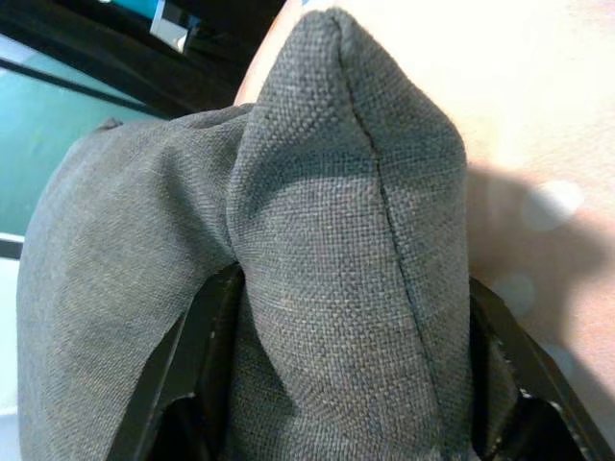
> How far do you reckon the spot at pixel [461, 270] is from the spot at pixel [548, 142] (cm)? A rough figure will do.
5
> distance camera the spot at pixel [325, 194]
(in cm) A rough figure will do.
7
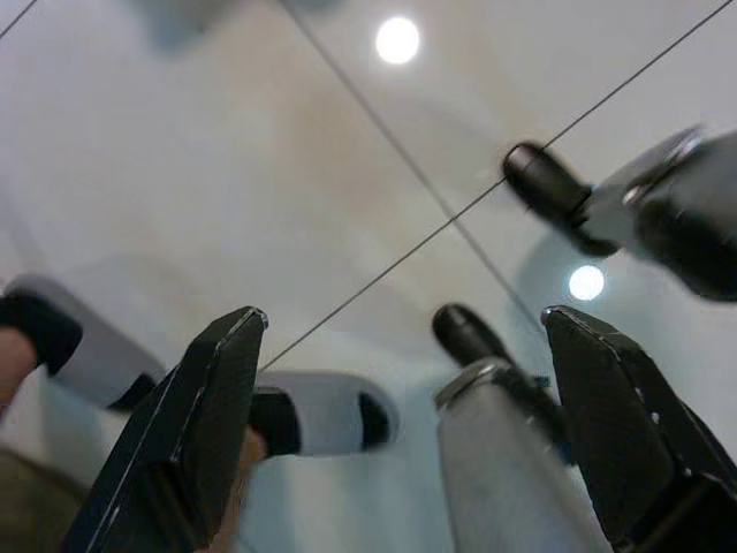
> How far do you reckon the spot at pixel [393, 287] is from the spot at pixel [477, 158] (cm)? A rough figure will do.
21
> distance camera the spot at pixel [477, 158]
(in cm) A rough figure will do.
64
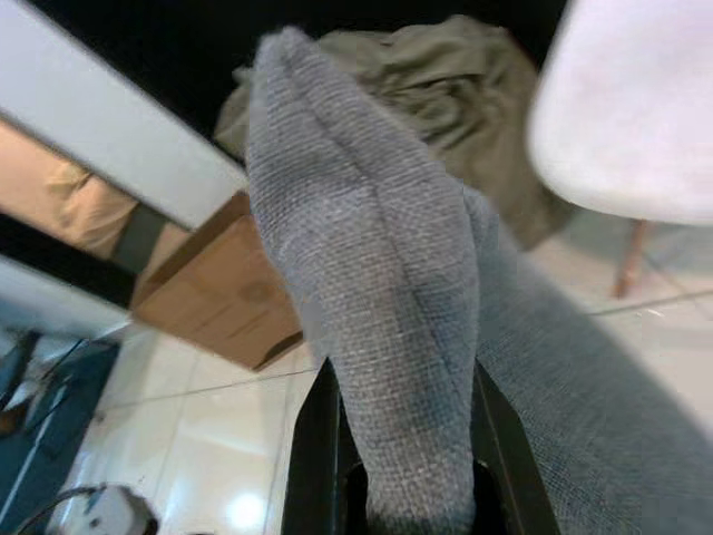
> How far do you reckon the spot at pixel [557, 439] is from the spot at pixel [305, 98] (cm)? A rough figure will do.
9
> distance camera the spot at pixel [518, 381]
(in cm) A rough figure will do.
11
